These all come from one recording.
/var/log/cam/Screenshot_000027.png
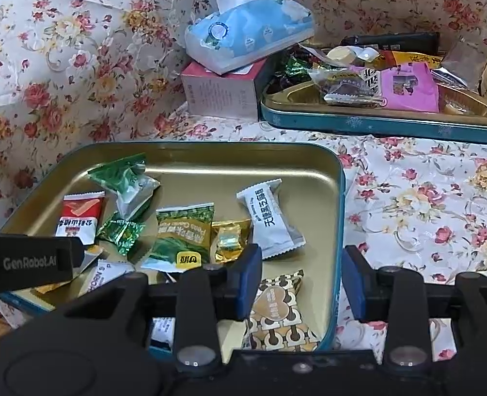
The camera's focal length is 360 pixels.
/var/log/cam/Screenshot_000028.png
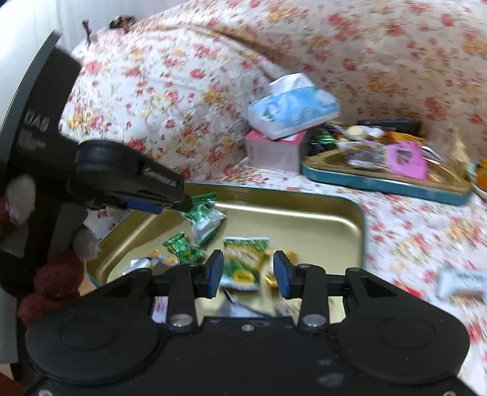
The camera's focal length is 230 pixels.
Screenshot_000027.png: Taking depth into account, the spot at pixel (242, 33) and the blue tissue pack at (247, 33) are 0.3 inches apart.
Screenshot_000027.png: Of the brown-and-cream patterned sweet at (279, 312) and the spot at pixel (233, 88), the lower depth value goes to the brown-and-cream patterned sweet at (279, 312).
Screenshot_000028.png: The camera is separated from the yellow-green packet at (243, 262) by 9.1 inches.
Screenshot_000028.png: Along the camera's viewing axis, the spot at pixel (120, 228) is 11.2 inches out.
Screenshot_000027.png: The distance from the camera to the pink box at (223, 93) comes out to 16.9 inches.
